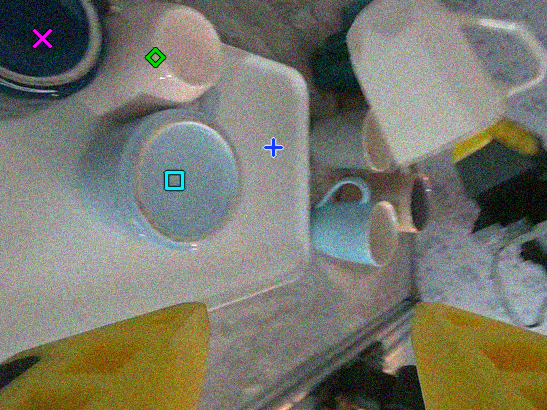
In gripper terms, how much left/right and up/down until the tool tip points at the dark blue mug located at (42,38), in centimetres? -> The offset is 14.1 cm left and 5.9 cm up.
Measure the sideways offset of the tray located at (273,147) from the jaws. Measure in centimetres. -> 4.4 cm left, roughly.
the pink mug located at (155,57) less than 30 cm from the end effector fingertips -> Yes
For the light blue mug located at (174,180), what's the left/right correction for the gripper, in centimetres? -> From here, 9.4 cm left.
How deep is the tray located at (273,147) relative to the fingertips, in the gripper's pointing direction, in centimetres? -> 36.0 cm.
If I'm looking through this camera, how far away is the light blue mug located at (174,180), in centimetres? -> It's 25.5 cm away.
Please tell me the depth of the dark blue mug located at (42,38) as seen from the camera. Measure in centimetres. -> It's 19.2 cm away.
